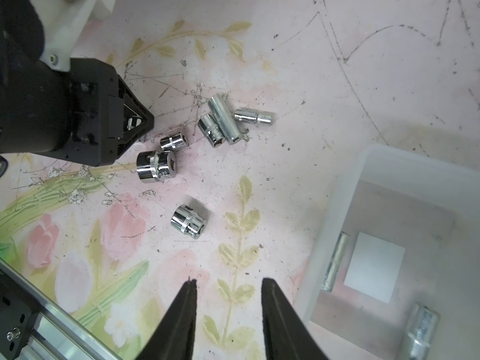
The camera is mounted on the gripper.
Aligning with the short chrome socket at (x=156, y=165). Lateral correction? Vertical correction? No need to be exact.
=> Left 7 centimetres; up 1 centimetre.
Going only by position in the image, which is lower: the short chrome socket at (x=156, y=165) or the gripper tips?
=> The gripper tips are lower in the image.
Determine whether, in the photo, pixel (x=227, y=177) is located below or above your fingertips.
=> Pixel (x=227, y=177) appears above the fingertips in the photo.
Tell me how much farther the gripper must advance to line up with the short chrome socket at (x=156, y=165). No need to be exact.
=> Roughly 12 centimetres.
